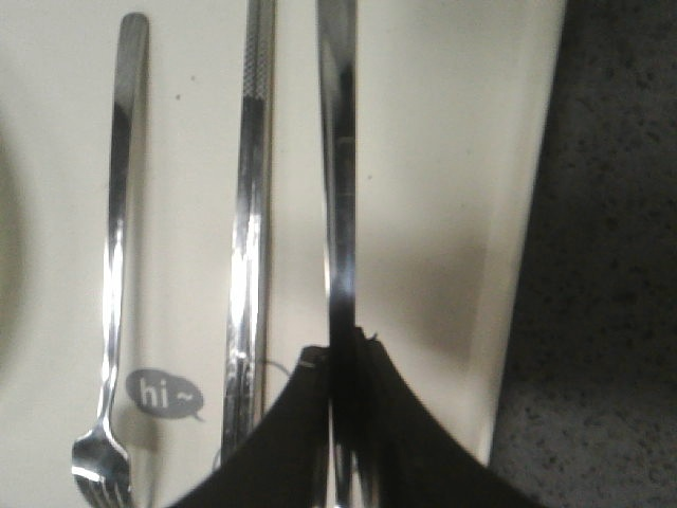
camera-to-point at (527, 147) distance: 144 mm
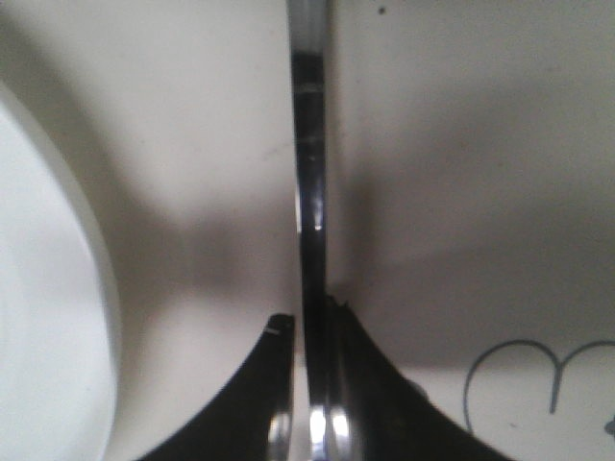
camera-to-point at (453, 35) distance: 108 mm
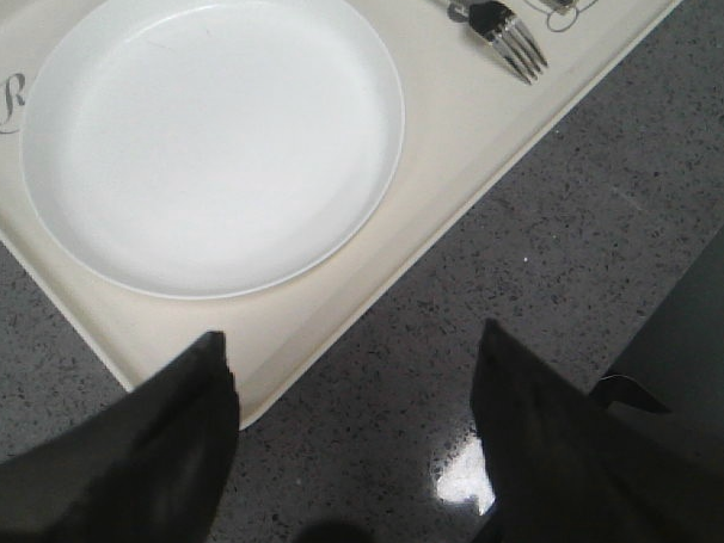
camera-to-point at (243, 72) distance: 310 mm
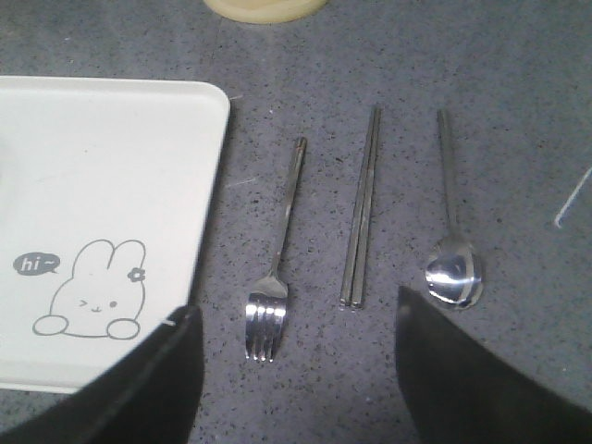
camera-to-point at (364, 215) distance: 330 mm
